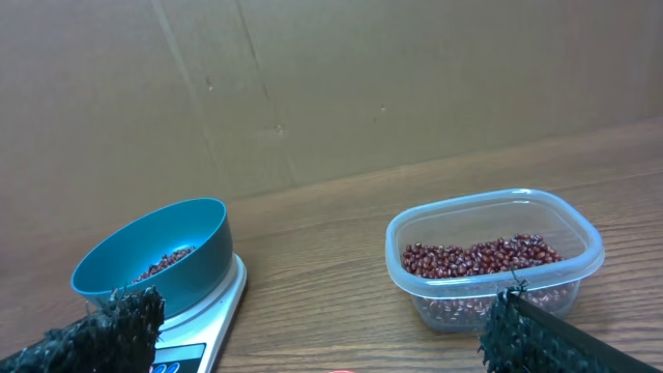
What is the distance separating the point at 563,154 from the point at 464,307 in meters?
0.376

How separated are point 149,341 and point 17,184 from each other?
2.978 feet

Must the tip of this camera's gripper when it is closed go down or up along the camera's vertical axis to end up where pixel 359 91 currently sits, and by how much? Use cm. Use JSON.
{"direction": "up", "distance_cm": 19.3}

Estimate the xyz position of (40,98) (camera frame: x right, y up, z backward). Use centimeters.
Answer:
(-55.1, 16.5, -63.8)

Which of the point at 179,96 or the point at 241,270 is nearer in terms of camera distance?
the point at 241,270

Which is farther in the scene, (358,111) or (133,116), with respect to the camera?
(133,116)

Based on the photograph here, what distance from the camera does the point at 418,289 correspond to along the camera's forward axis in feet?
0.824

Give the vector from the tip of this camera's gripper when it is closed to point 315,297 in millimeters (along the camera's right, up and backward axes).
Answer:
(-14, -90, -276)

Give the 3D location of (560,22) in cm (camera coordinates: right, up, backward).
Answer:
(34.6, 24.2, -49.6)

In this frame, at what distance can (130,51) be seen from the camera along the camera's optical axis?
58.4cm

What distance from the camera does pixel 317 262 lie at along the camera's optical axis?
426mm

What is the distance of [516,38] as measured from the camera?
0.512 m

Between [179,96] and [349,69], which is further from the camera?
[179,96]

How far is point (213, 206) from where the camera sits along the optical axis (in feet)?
1.385

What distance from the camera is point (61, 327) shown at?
0.445m

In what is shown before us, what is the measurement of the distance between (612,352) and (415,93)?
54.3 centimetres

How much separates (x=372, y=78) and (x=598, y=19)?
0.337m

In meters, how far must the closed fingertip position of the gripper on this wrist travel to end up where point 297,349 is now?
0.252

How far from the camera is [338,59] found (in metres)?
0.555

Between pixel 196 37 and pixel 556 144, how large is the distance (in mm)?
616

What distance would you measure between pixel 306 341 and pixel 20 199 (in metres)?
0.805

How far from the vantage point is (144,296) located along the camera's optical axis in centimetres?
8.6

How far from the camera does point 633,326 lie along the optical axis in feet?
0.828

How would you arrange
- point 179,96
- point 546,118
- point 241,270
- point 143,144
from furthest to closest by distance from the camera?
point 143,144
point 179,96
point 546,118
point 241,270

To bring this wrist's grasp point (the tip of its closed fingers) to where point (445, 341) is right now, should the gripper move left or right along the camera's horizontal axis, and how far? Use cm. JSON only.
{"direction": "right", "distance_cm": 9.9}

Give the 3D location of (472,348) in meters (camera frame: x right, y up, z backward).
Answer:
(0.117, -0.132, -0.270)

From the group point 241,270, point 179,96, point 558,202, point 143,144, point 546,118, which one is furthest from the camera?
point 143,144
